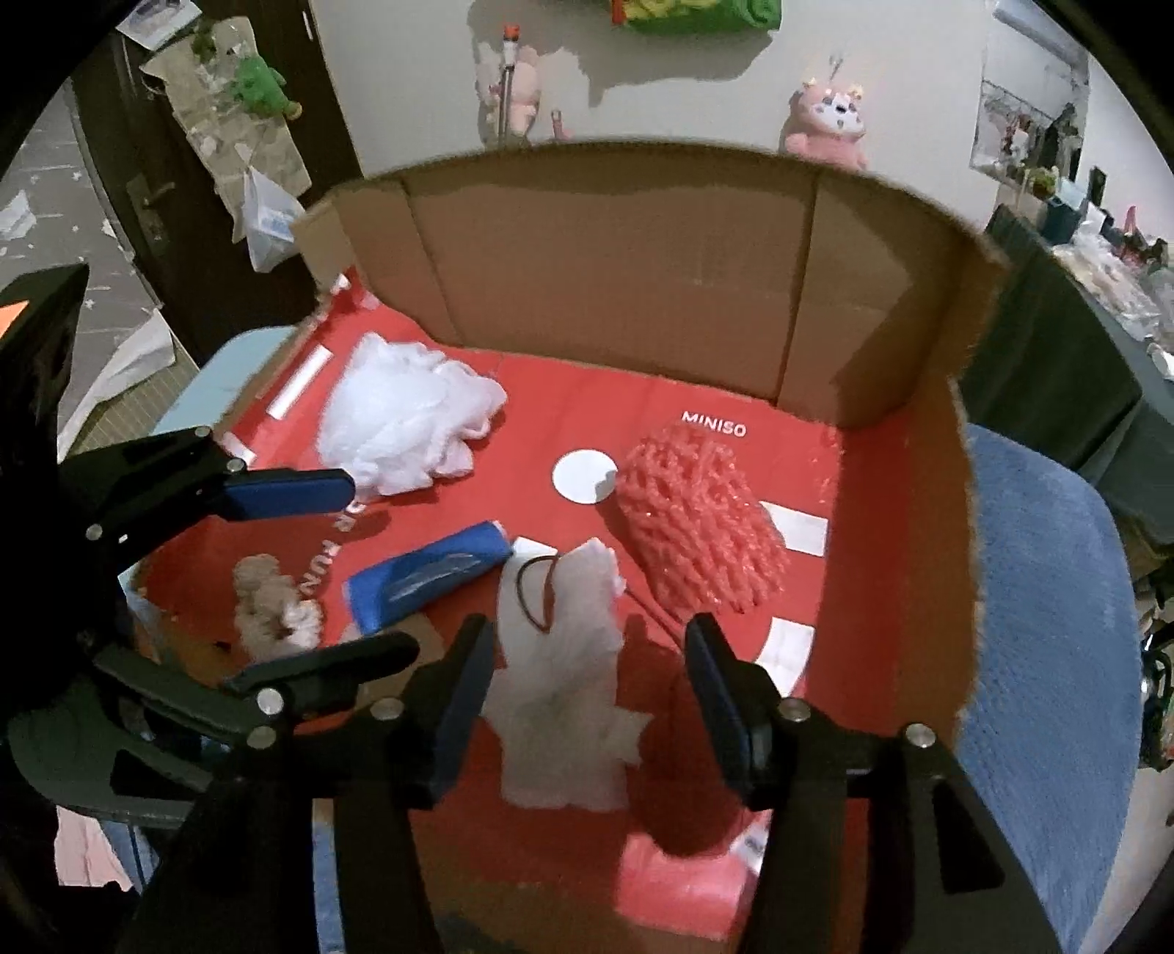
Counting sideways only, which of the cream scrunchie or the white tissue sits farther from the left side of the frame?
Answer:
the white tissue
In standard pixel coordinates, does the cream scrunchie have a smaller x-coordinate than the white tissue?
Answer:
yes
